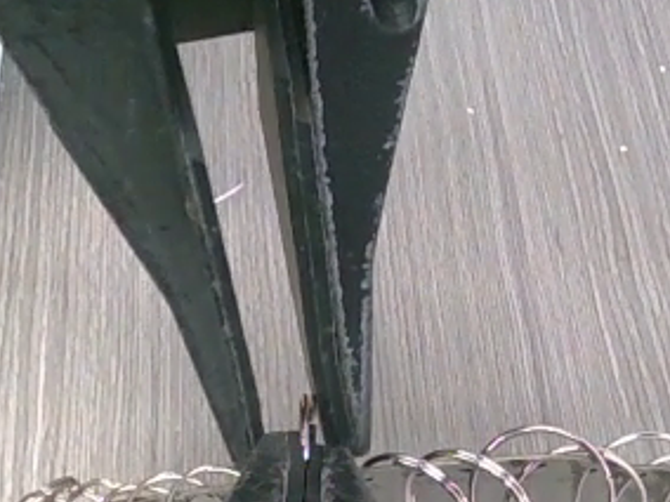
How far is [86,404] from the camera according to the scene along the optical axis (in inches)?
13.81

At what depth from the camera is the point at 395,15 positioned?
0.116m

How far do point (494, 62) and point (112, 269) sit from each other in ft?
0.680

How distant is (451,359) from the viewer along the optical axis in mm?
372

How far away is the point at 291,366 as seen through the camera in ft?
1.199

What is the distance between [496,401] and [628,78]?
7.30 inches

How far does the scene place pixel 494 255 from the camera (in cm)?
39.9

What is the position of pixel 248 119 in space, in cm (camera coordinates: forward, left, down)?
(42.7, 3.9, -5.9)

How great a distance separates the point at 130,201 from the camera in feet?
0.399

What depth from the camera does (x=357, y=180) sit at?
0.128 meters

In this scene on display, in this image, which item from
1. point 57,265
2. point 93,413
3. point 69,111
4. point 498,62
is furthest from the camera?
point 498,62

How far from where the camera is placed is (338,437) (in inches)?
5.86

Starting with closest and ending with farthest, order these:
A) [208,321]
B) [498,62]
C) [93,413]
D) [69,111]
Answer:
1. [69,111]
2. [208,321]
3. [93,413]
4. [498,62]

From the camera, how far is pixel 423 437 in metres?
0.354

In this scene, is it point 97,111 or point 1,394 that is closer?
point 97,111

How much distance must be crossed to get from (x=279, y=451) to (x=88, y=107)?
2.16 inches

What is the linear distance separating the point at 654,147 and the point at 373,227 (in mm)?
338

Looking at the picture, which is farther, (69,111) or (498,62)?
(498,62)

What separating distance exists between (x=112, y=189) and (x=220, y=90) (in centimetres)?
32.1

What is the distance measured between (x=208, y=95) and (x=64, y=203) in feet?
0.276

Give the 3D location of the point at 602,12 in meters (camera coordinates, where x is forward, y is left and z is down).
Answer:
(0.476, -0.133, -0.117)

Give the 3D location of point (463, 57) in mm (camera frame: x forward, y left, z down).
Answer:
(455, -61, -91)

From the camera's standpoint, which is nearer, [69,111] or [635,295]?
[69,111]
